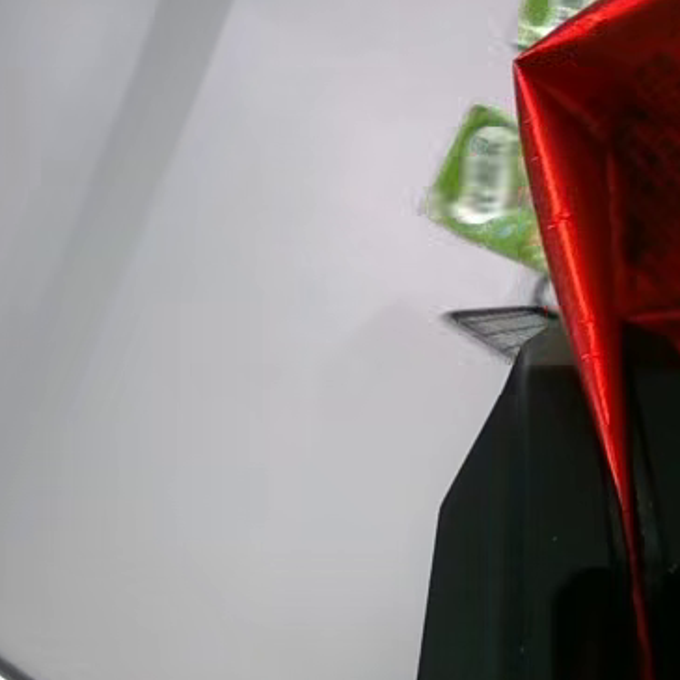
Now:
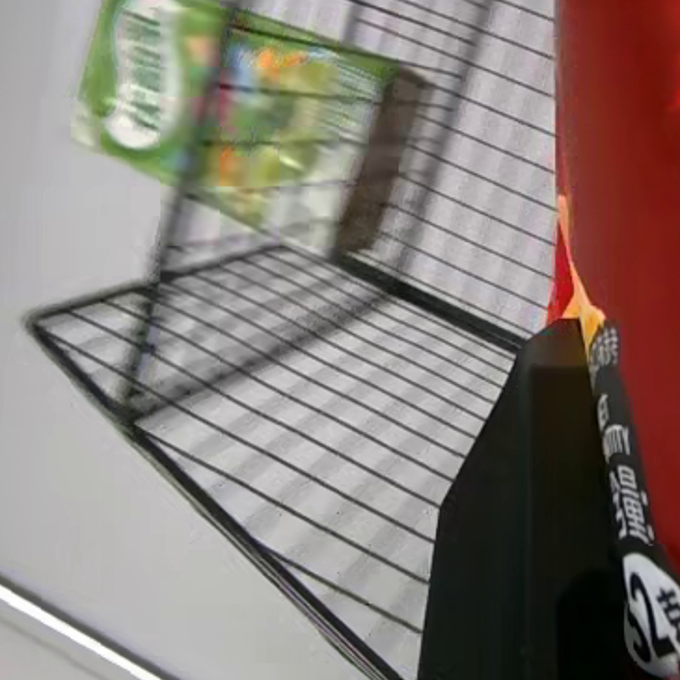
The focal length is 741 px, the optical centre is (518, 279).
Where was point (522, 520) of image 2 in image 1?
on the gripper
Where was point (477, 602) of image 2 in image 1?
on the gripper
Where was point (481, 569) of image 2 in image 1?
on the gripper
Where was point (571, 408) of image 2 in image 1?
on the gripper
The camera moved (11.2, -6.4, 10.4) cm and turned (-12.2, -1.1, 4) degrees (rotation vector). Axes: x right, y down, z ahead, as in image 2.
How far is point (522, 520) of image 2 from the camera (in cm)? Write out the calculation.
In image 1: it moves with the camera, so can't triangulate
Estimated depth ≈ 6.7 cm
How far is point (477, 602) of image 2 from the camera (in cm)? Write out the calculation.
In image 1: it moves with the camera, so can't triangulate
Estimated depth ≈ 6.7 cm
